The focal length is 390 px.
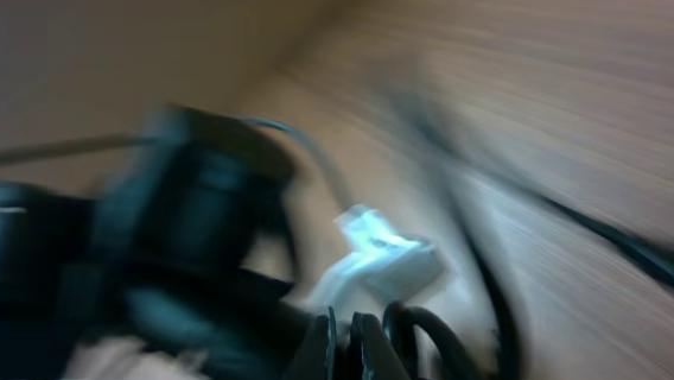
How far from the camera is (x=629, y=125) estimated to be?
285mm

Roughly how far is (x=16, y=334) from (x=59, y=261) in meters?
0.029

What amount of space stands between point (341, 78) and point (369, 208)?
9.77 inches

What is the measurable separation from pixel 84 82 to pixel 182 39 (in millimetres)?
169

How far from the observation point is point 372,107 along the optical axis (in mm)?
481

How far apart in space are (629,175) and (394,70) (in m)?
0.302

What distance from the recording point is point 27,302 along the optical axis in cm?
14.2

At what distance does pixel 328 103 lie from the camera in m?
0.545

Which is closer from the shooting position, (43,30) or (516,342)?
(516,342)

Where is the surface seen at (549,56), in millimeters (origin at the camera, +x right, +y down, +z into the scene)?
(206, -129, 363)

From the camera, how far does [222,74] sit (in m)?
0.709

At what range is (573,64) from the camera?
343 mm

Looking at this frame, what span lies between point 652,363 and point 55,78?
79.1 centimetres

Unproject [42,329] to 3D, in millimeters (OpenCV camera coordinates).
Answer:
(-110, 52, 146)

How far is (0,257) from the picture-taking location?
144 mm

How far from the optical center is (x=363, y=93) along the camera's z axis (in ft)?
1.672

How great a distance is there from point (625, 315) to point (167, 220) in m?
0.260

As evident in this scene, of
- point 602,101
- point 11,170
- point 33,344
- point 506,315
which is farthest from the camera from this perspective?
point 11,170

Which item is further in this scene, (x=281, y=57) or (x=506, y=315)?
(x=281, y=57)

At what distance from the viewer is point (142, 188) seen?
0.505ft

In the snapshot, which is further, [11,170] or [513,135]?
[11,170]

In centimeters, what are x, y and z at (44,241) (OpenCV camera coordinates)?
(-12.0, 2.1, 16.0)

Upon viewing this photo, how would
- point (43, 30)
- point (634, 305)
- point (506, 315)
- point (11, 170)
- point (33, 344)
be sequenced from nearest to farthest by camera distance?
point (33, 344) < point (634, 305) < point (506, 315) < point (43, 30) < point (11, 170)
